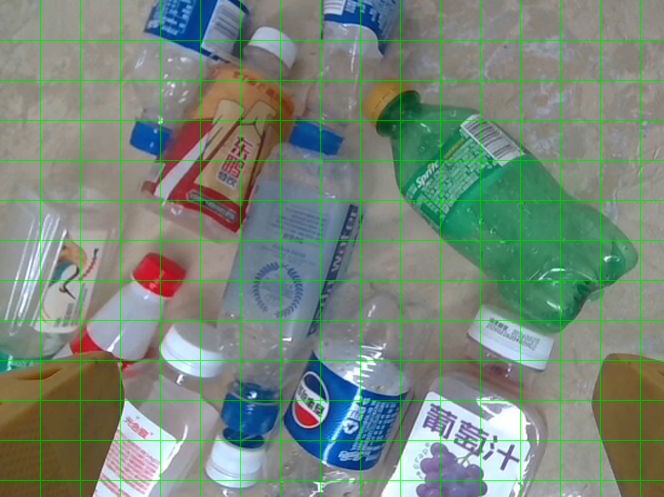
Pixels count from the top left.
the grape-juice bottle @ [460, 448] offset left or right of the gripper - Right 5.0 cm.
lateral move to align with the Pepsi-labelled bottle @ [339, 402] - Left 0.9 cm.
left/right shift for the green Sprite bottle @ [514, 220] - Right 7.0 cm.
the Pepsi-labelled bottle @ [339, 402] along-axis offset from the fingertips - 9.4 cm.
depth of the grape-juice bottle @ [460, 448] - 23.0 cm.
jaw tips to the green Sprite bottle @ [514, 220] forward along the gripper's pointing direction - 12.1 cm.
